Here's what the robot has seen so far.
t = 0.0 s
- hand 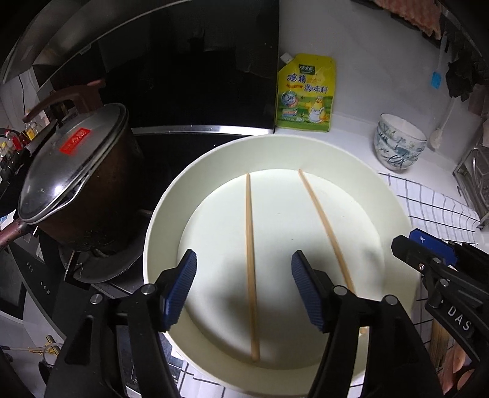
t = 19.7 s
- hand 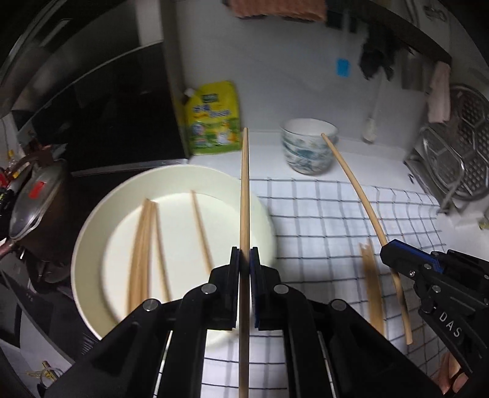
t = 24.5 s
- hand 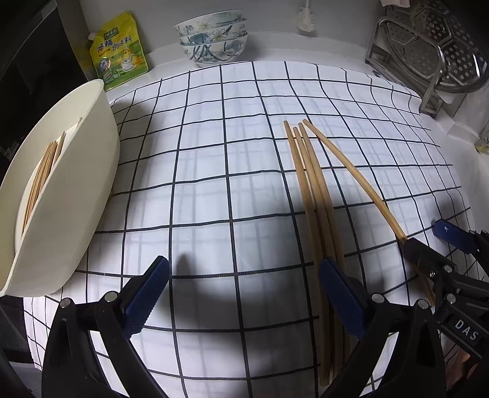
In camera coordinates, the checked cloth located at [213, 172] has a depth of 6.2 inches.
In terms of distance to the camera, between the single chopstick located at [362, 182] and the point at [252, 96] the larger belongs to the point at [252, 96].
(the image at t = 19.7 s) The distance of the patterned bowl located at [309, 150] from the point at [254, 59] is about 9.2 inches.
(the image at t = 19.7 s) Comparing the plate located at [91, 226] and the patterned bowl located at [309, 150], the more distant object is the patterned bowl.
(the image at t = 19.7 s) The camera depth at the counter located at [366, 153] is 17.5 inches.
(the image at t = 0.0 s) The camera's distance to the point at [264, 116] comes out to 13.4 inches.
